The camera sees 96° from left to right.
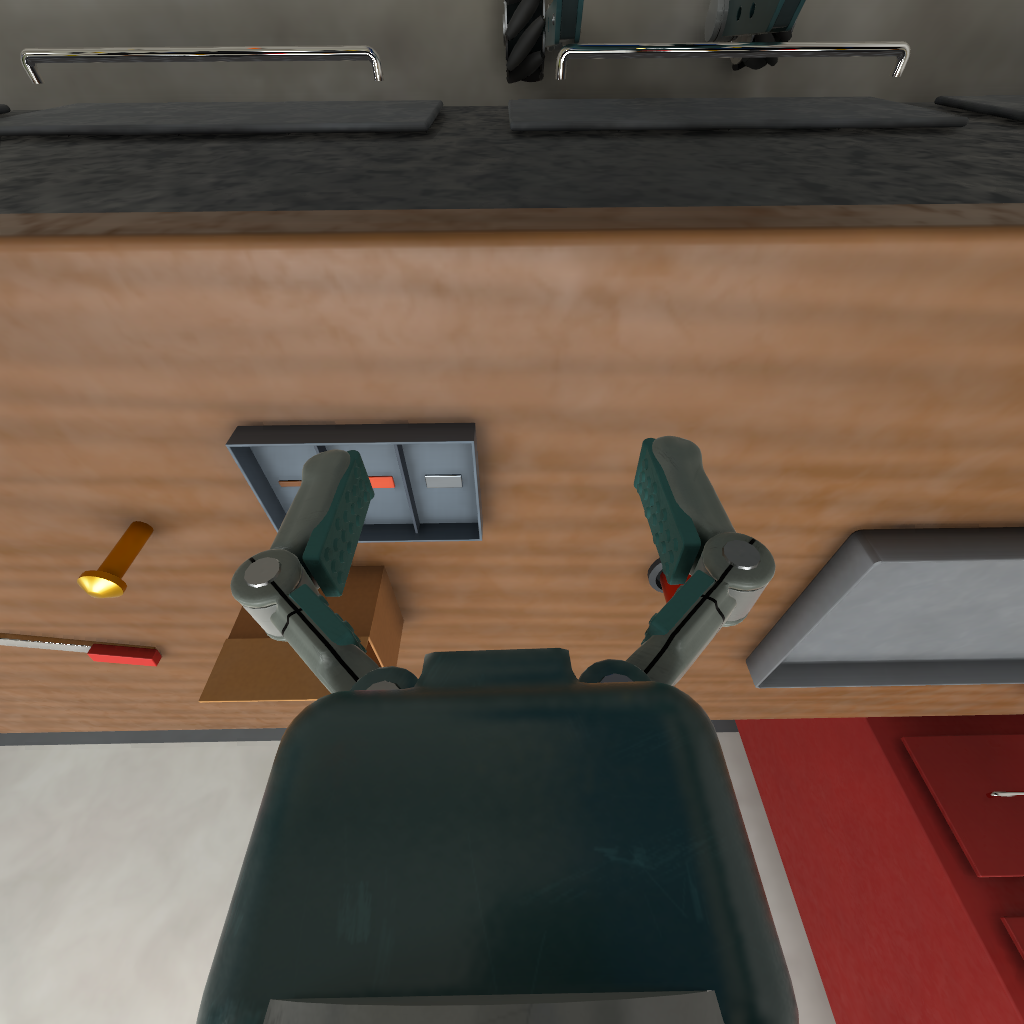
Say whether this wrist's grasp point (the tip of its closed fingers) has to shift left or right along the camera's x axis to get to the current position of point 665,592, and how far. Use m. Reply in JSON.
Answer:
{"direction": "right", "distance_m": 0.196}

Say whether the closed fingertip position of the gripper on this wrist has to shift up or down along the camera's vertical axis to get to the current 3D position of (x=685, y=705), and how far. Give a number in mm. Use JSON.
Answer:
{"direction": "down", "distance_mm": 37}

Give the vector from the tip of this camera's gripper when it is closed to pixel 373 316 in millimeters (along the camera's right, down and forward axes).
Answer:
(-104, -137, 231)

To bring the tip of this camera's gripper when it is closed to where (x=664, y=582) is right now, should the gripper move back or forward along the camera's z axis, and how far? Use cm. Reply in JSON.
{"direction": "forward", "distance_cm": 46.2}

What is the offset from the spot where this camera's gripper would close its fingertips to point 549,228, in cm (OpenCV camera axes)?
(2.9, -18.4, 19.8)

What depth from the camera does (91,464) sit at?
1.489 ft

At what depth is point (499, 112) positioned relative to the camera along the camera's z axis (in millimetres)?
851

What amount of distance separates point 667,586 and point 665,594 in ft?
0.038

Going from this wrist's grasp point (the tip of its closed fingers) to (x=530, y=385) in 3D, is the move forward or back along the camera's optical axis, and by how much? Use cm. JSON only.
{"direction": "forward", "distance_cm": 27.7}

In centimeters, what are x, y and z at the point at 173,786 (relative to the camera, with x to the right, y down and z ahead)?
(-237.1, 192.3, 320.2)

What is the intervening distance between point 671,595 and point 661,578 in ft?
0.112

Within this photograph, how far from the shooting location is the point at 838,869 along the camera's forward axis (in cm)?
212.8

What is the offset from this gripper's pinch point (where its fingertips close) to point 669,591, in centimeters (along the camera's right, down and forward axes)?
(19.8, 11.1, 44.8)

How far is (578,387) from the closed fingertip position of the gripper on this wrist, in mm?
301

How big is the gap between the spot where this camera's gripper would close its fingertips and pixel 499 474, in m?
0.354

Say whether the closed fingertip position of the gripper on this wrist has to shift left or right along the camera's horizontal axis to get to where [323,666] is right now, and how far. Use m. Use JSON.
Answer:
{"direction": "left", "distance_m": 0.030}

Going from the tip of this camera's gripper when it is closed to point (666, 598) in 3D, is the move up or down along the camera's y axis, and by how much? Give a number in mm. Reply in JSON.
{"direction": "down", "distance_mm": 121}

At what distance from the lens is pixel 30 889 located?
9.271 ft

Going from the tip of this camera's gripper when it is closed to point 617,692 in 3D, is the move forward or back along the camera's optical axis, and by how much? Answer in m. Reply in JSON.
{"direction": "back", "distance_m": 0.060}
